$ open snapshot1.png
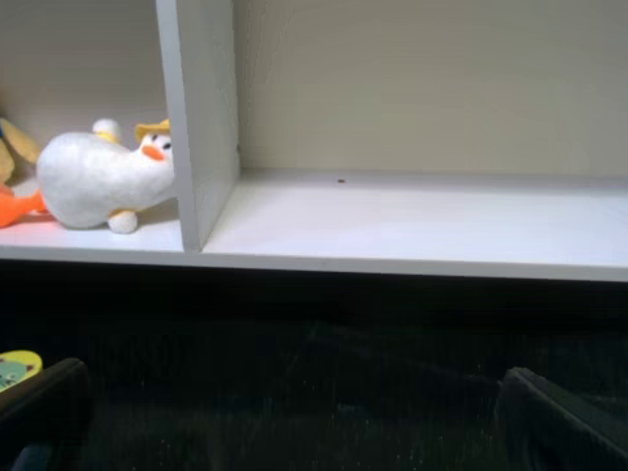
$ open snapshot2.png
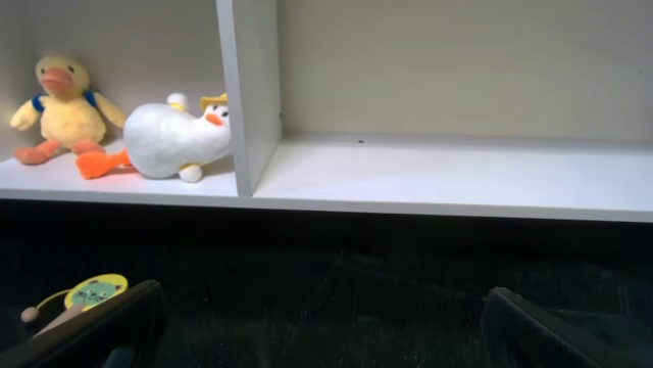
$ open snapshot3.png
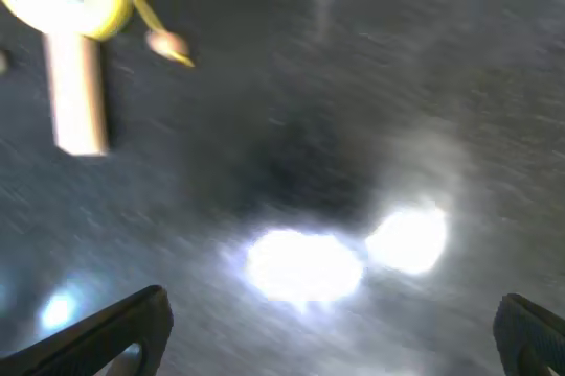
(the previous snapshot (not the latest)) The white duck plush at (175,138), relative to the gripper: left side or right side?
left
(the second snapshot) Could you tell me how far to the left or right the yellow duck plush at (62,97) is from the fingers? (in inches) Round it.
left by 12
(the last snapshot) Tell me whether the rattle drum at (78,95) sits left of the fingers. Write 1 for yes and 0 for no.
1
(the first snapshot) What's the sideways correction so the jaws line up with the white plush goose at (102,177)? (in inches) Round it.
left by 6
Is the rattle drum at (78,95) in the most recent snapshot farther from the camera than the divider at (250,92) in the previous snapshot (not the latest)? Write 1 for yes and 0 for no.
0
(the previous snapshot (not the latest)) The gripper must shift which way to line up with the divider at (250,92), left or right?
left
